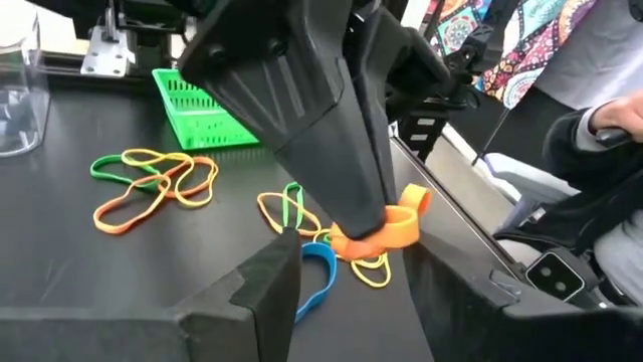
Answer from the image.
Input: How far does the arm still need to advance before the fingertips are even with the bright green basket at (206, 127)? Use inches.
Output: 11.0 in
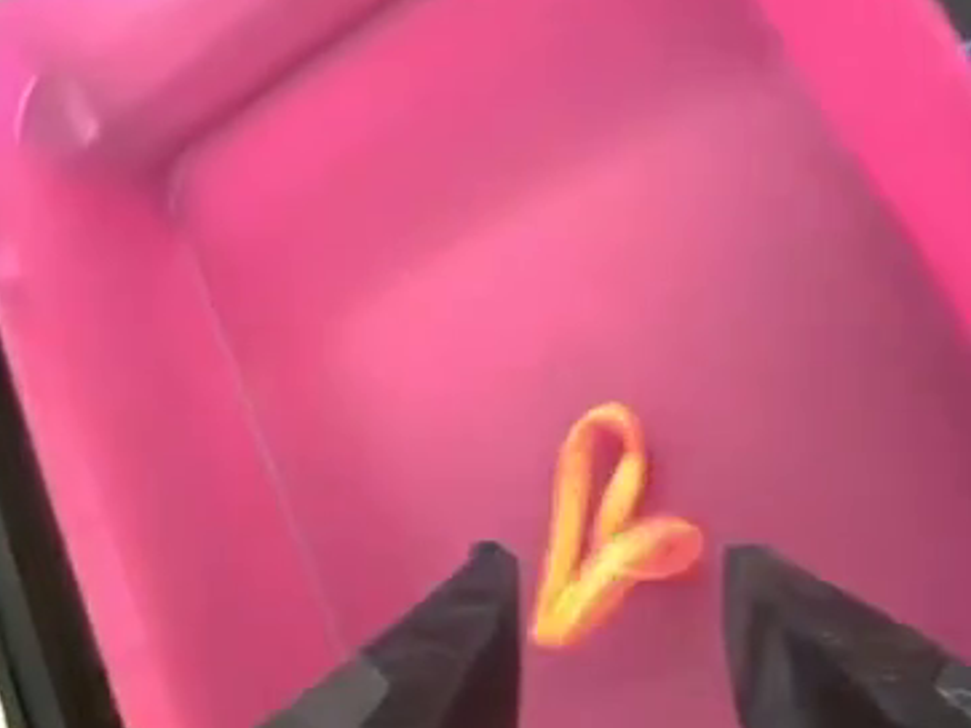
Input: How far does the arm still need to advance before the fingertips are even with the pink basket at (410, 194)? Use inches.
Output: 5.6 in
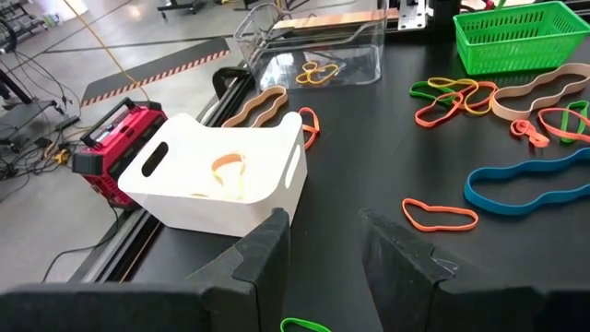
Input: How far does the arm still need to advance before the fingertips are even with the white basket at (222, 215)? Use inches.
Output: 7.0 in
